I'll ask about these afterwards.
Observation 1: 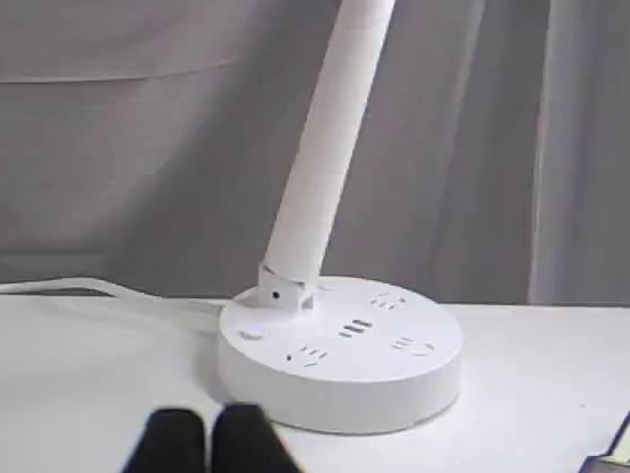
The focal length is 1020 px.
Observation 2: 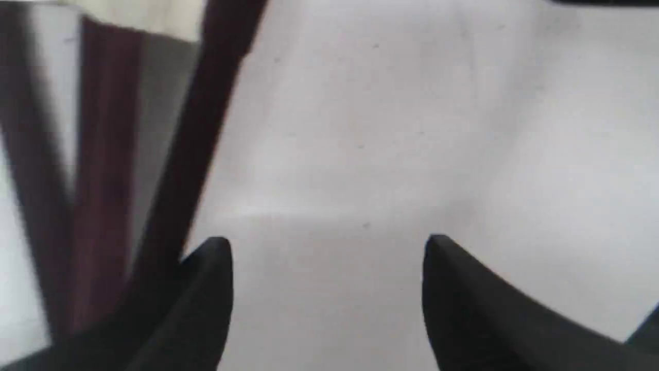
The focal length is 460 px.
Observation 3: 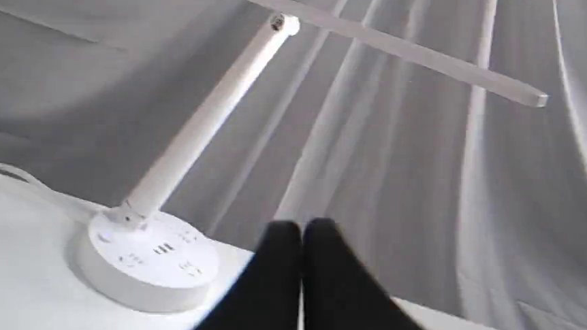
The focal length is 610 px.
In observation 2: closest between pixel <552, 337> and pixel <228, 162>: pixel <552, 337>
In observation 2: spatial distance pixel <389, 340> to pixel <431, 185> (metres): 0.07
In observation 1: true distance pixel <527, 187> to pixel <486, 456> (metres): 0.95
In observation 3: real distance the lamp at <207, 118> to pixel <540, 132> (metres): 1.22
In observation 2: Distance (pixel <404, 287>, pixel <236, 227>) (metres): 0.08
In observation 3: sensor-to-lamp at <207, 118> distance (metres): 0.61
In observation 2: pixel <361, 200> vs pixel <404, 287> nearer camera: pixel <361, 200>
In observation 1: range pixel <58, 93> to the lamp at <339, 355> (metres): 0.96
